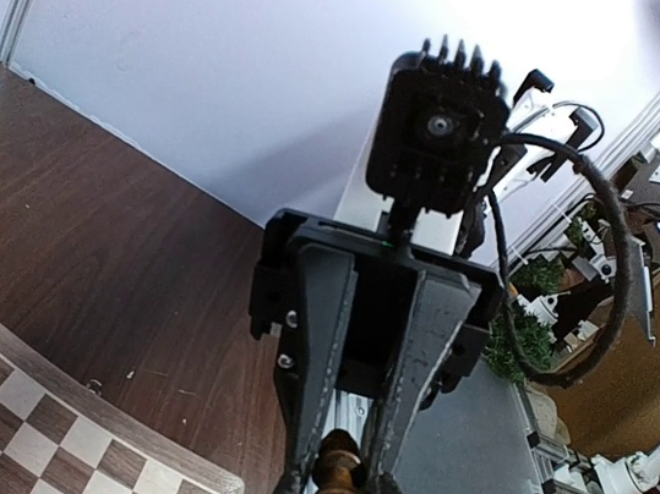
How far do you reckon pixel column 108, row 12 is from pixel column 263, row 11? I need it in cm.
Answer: 27.0cm.
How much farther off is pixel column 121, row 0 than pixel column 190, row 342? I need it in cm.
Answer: 13.9cm.
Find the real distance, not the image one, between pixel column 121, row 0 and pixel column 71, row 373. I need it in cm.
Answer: 58.4cm.
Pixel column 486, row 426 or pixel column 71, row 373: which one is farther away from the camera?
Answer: Pixel column 486, row 426.
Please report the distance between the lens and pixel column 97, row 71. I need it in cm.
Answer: 59.7cm.
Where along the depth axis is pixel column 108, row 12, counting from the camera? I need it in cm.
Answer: 54.8cm.
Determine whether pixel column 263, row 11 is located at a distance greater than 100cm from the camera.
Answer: No.
